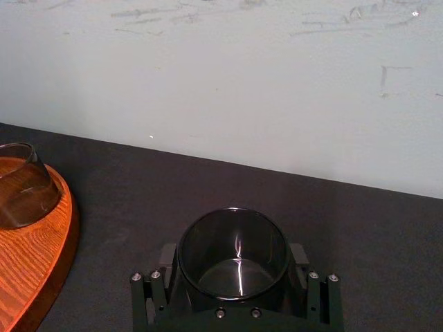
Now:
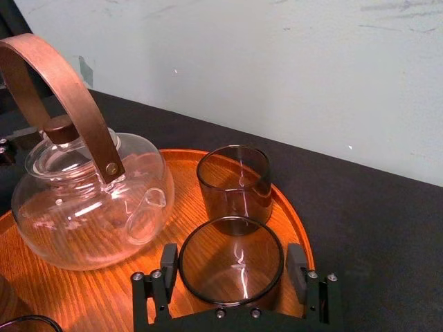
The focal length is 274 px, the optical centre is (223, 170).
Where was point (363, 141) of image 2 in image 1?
[157, 130]
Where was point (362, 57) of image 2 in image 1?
[128, 56]
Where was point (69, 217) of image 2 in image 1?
out of view
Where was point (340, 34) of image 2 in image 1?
[105, 37]
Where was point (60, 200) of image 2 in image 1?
out of view
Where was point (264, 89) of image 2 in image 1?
[71, 91]
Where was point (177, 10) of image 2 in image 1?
out of view
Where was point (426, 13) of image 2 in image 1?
[152, 20]
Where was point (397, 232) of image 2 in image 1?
[162, 200]
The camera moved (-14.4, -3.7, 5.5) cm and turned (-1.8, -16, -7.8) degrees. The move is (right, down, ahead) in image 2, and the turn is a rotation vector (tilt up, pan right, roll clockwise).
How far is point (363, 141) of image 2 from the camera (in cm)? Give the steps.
In image 1: (157, 130)
Lens distortion: small
With the camera's turn undone = (157, 130) rotated by (1.8, 16, 7.8) degrees = (241, 119)
Shift in x = 241 - 363 = -122 px
Pixels from centre = 241 - 223 = 18 px
Depth = (focal length · move right - pixels from centre · move ahead) / shift = (274 · (-14.4) - 18 · 5.5) / (-122) = (-3945.6 - 99) / (-122) = -4044.6 / (-122) = 33.2 cm
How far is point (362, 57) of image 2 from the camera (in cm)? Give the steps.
In image 1: (128, 56)
Lens distortion: small
With the camera's turn undone = (128, 56) rotated by (1.8, 16, 7.8) degrees = (223, 45)
Shift in x = 223 - 362 = -139 px
Pixels from centre = 223 - 223 = 0 px
Depth = (focal length · move right - pixels from centre · move ahead) / shift = (274 · (-14.4) - 0 · 5.5) / (-139) = (-3945.6 - 0) / (-139) = -3945.6 / (-139) = 28.4 cm
